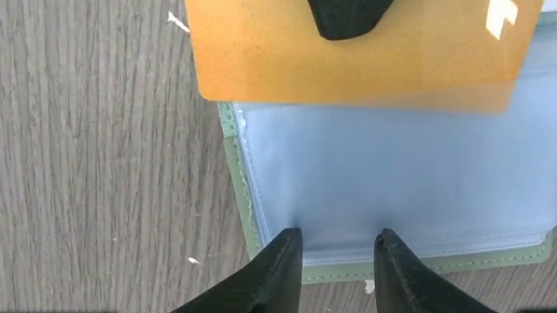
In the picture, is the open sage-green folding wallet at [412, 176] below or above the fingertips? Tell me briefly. In the picture, the open sage-green folding wallet at [412, 176] is above the fingertips.
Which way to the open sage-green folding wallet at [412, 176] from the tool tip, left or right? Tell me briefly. Right for the open sage-green folding wallet at [412, 176].
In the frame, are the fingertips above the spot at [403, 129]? No.
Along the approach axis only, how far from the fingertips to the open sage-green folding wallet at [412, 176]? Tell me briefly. Approx. 0.4 inches.
